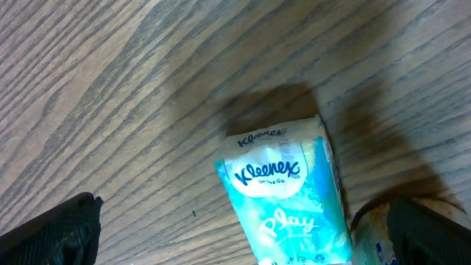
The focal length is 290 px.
Q1. How far is the Kleenex pack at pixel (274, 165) from my fingertips?
A1. Around 36 mm to the Kleenex pack.

